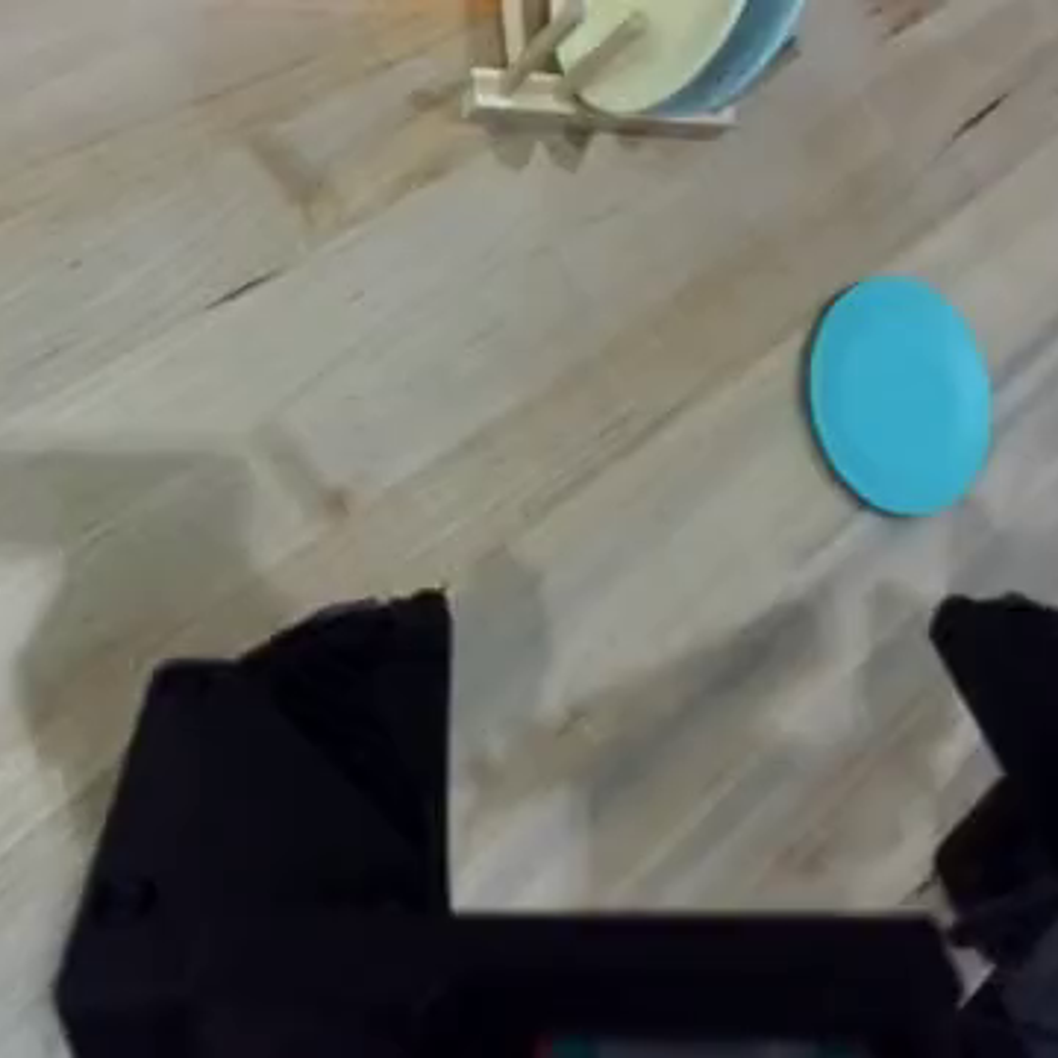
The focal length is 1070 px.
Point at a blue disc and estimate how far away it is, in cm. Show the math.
Position in the image: (900, 365)
Edges: (899, 277), (899, 512)
Apparent span = 512 - 277 = 235 px
Actual span: about 11.3 cm
Distance = focal length * actual span / apparent span = 1070 * 11.3 / 235 = 51.5 cm
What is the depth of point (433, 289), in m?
0.42
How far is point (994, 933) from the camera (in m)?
0.51
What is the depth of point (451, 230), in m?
0.42
